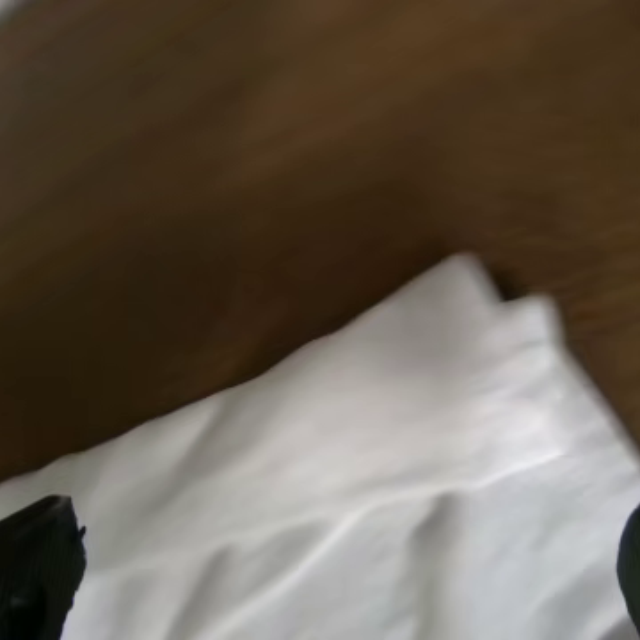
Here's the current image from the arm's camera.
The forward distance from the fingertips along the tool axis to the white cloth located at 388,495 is 3.6 in.
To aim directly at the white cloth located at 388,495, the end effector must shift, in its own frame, down.
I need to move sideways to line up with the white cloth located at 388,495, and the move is 0.5 in to the right.
